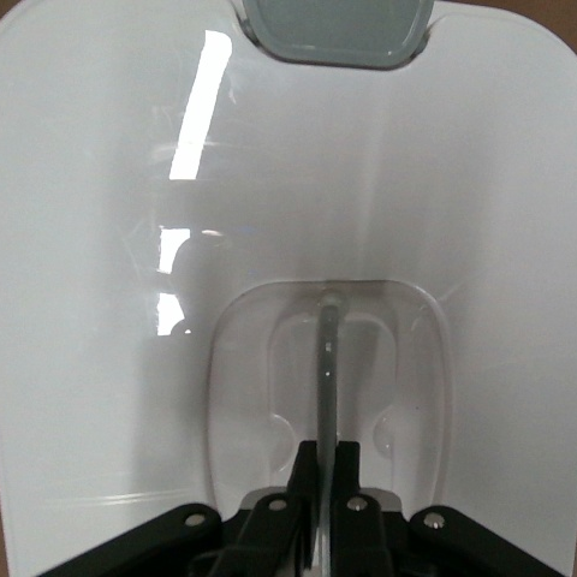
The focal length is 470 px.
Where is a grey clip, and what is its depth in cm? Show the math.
Location: (335, 27)
Opposite edges: (247, 35), (424, 35)
Size in pixels = 424 - 247 = 177 px
Real size ≈ 6.5 cm
Depth = focal length × real size / size in pixels = 470 × 6.5 / 177 = 17.3 cm
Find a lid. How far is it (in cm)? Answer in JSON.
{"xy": [102, 302], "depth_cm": 17.9}
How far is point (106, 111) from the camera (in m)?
0.162
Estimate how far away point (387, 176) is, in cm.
18.7
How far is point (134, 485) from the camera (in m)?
0.186
